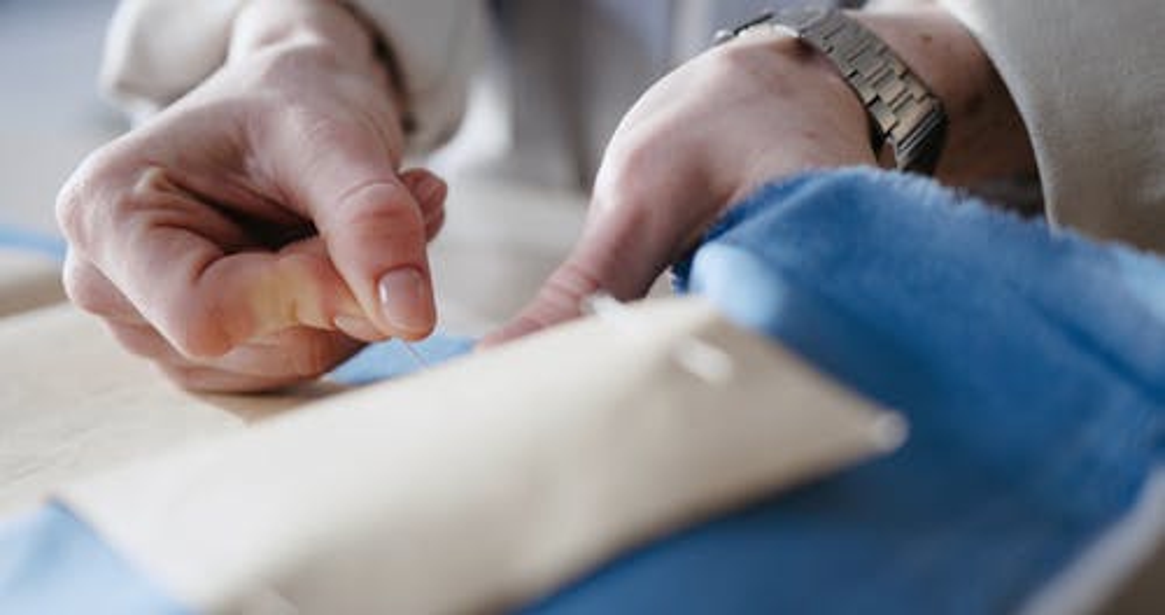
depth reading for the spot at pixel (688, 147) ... 47.2 centimeters
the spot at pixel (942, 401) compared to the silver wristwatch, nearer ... the spot at pixel (942, 401)
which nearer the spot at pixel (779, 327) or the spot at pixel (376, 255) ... the spot at pixel (779, 327)
